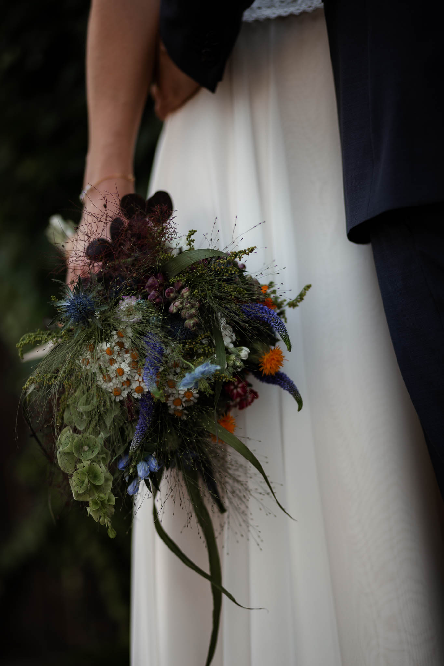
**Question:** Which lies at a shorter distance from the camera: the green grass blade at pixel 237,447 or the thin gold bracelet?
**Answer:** green grass blade

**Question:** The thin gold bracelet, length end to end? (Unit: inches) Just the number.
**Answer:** 2.6

